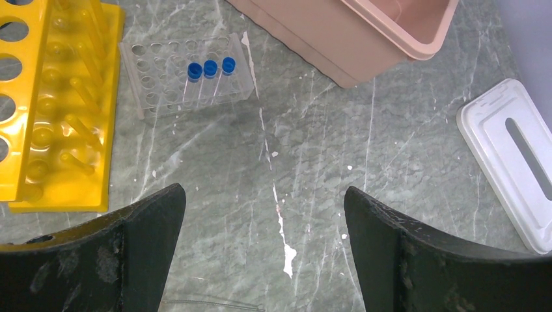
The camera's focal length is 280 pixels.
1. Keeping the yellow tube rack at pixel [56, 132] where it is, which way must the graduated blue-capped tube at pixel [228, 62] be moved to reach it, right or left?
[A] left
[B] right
A
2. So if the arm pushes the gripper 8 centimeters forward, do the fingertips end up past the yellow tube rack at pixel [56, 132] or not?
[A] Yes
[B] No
B
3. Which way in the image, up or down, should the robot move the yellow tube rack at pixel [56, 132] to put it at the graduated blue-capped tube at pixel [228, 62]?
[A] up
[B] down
A
